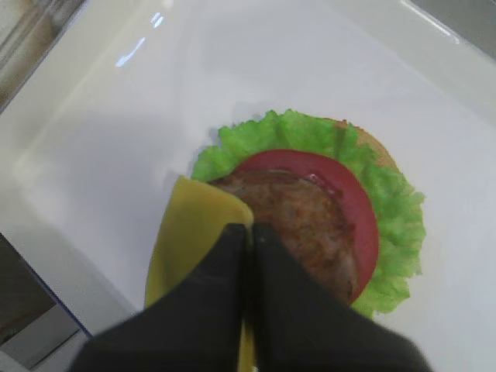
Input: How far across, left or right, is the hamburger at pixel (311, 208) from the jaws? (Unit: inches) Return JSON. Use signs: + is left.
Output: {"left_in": -1}
